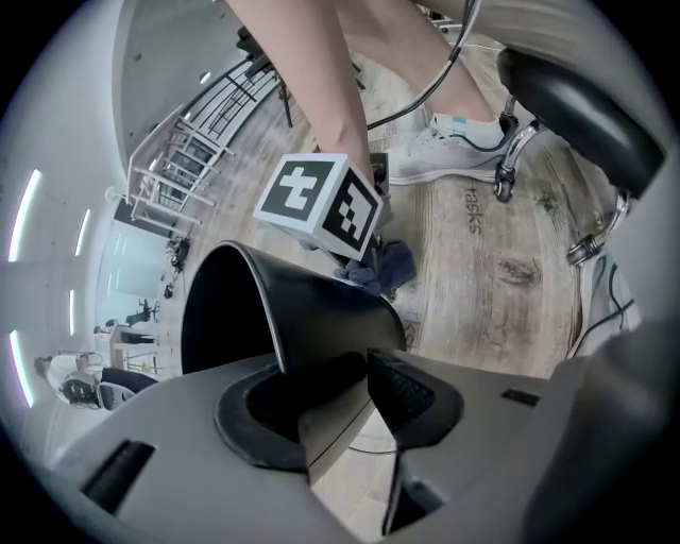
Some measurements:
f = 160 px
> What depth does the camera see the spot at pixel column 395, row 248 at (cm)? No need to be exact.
Roughly 24cm
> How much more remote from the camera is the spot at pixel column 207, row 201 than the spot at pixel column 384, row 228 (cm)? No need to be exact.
Roughly 80cm
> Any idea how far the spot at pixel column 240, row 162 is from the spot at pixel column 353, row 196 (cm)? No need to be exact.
Roughly 151cm
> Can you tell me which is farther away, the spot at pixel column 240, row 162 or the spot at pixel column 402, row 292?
The spot at pixel column 240, row 162
